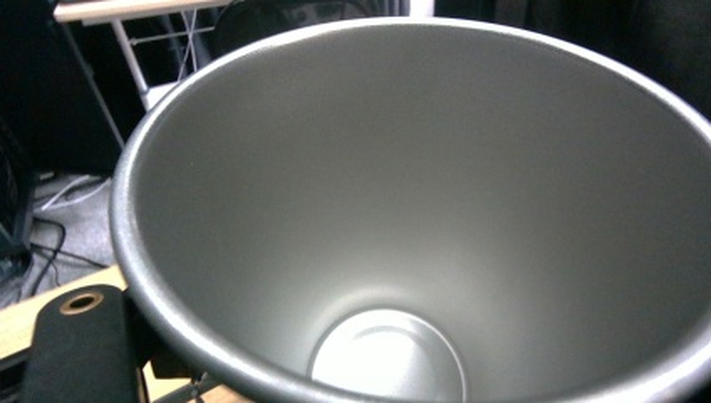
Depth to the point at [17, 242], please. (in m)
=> 1.238
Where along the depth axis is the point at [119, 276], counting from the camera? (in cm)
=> 36.3
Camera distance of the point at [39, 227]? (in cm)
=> 146.0
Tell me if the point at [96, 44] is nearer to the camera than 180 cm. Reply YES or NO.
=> YES
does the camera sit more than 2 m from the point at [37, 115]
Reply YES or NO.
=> NO
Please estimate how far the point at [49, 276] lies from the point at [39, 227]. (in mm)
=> 334
